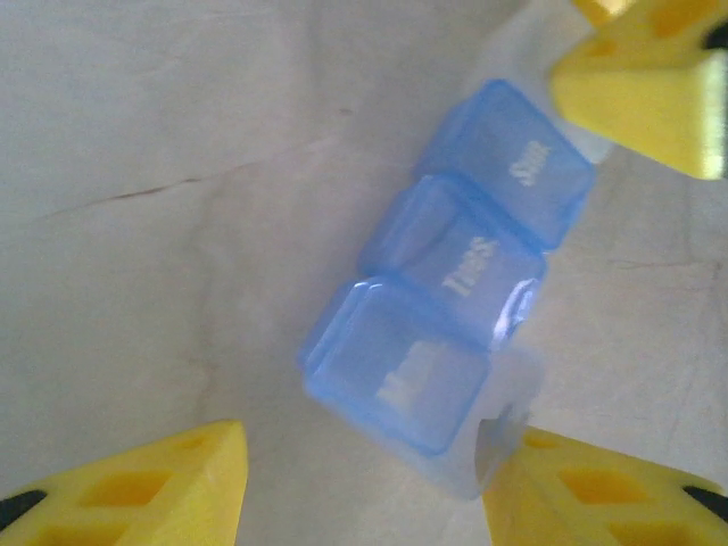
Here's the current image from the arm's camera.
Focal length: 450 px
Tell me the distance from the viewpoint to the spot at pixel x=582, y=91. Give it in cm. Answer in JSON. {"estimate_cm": 10.1}
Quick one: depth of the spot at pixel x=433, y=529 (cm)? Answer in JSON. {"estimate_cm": 12.7}
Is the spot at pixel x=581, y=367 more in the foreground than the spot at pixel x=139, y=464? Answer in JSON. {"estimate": false}
